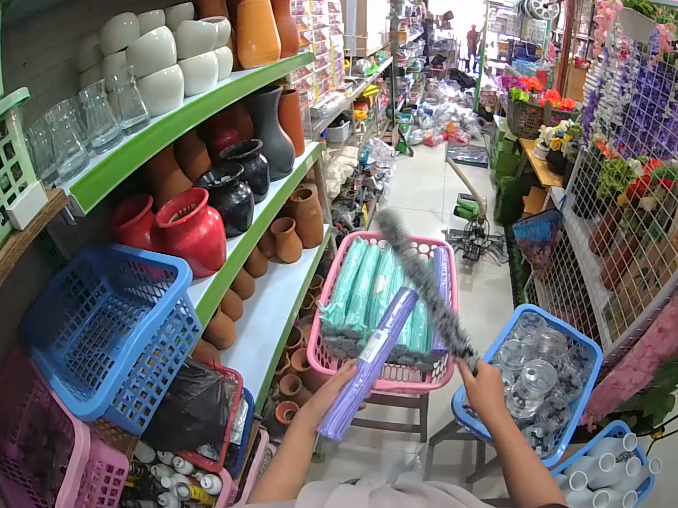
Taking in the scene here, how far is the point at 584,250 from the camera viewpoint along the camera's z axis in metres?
0.993

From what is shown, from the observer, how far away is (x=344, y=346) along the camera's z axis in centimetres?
73.0

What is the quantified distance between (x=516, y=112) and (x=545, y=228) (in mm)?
976

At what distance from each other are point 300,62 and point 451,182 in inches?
86.90

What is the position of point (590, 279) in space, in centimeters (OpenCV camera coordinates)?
(95.1, 10.9, 88.5)

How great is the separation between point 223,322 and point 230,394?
26.3cm

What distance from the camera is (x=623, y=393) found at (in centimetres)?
53.4

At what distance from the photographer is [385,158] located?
89.36 inches

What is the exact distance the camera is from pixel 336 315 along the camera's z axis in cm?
71.1

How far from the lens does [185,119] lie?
0.447 meters

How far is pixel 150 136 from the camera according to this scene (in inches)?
15.08

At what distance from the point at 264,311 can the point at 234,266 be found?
1.361 feet

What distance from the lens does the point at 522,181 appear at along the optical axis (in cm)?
218.7

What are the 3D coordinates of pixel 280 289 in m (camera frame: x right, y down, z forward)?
(-0.221, 0.133, 1.135)

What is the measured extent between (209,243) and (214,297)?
0.390ft

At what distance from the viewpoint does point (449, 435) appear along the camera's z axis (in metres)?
1.032

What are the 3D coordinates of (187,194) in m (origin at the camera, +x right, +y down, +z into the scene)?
(-0.335, -0.125, 0.607)

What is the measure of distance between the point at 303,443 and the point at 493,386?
1.090 feet
